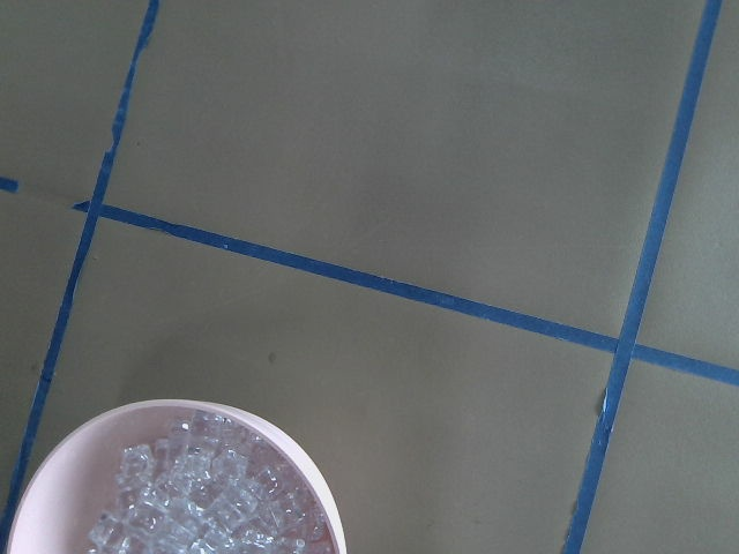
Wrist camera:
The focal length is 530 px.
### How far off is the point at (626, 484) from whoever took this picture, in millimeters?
352

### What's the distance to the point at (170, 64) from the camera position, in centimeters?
41.8

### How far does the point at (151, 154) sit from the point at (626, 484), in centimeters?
41.6

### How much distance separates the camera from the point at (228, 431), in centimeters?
35.0

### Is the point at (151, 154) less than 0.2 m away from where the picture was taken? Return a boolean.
False

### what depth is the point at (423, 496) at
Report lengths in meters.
0.369

